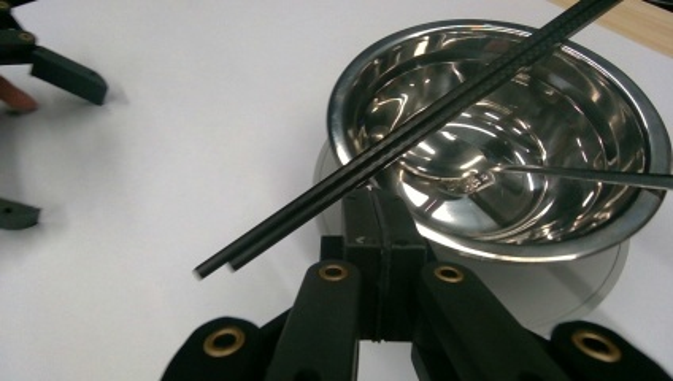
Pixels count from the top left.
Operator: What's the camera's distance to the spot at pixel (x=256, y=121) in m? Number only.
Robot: 0.224
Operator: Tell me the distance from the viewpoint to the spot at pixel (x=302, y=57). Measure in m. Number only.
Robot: 0.256
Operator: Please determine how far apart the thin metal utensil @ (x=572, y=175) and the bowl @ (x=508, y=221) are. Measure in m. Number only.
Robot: 0.034
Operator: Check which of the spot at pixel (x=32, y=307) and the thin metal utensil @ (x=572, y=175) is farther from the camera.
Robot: spot at pixel (x=32, y=307)
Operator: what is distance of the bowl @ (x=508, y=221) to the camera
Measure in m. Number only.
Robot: 0.164
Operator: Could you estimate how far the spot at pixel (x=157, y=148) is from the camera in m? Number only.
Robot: 0.217
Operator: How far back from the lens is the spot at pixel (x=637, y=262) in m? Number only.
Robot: 0.162
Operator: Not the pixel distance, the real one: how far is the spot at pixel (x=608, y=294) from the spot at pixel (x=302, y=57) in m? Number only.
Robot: 0.231
